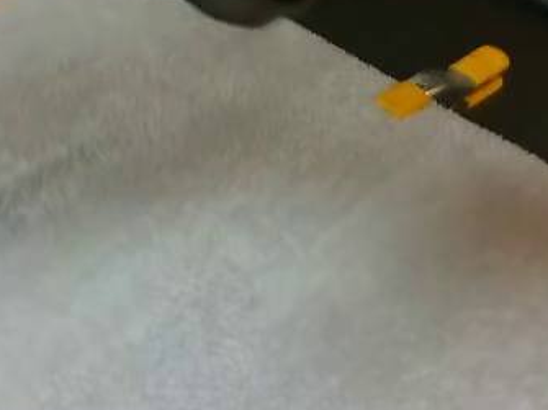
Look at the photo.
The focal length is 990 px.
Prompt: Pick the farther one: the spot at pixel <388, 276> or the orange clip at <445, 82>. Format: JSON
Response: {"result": "orange clip at <445, 82>"}

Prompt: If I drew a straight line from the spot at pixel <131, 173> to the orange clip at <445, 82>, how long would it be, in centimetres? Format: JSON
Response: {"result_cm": 24.2}

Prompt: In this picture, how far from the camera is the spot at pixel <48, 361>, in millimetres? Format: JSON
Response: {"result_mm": 474}

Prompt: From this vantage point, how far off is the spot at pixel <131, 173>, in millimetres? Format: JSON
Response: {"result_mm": 577}

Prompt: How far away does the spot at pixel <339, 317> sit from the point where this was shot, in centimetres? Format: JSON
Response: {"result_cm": 52.3}

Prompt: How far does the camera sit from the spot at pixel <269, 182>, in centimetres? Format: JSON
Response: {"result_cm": 59.0}

